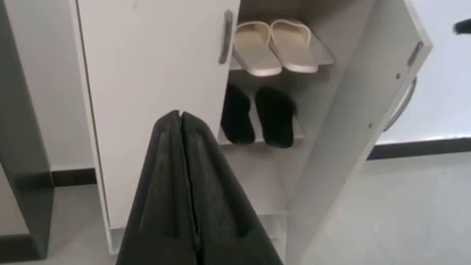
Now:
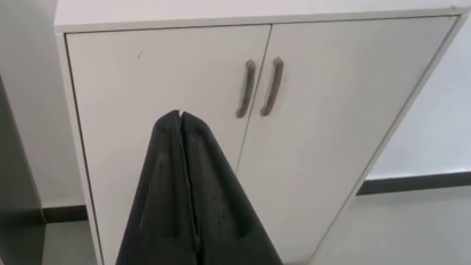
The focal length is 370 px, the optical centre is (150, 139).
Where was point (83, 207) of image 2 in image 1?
[91, 169]
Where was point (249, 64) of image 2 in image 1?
[227, 13]
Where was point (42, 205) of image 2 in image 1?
[51, 168]
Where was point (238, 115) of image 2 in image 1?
[220, 61]
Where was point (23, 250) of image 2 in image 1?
[35, 202]
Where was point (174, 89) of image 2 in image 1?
[165, 36]
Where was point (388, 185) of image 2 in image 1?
[371, 152]
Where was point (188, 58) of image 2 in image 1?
[176, 8]
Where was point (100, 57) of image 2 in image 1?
[103, 6]
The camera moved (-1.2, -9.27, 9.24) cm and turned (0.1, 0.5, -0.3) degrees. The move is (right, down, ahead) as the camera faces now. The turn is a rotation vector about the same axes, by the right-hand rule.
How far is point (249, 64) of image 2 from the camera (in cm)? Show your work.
Same point in image 1: (227, 13)
Lens distortion: small
With the camera's turn undone = (227, 13) rotated by (-0.1, -0.5, 0.3) degrees = (224, 14)
Shift in y = 14 - 64 = -50 px
Pixels from centre = 14 - 139 = -125 px
Depth = (focal length * move down - pixels from centre * move ahead) / shift = (370 * (-9.27) - (-125) * 9.24) / (-50) = (-3429.9 - (-1155)) / (-50) = -2274.9 / (-50) = 45.5 cm
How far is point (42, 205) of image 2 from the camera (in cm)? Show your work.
Same point in image 1: (51, 168)
Lens distortion: small
With the camera's turn undone = (51, 168) rotated by (-0.1, -0.5, 0.3) degrees = (47, 168)
Shift in y = 168 - 205 = -37 px
Pixels from centre = 168 - 139 = 29 px
Depth = (focal length * move down - pixels from centre * move ahead) / shift = (370 * (-9.27) - 29 * 9.24) / (-37) = (-3429.9 - 267.96) / (-37) = -3697.86 / (-37) = 99.9 cm
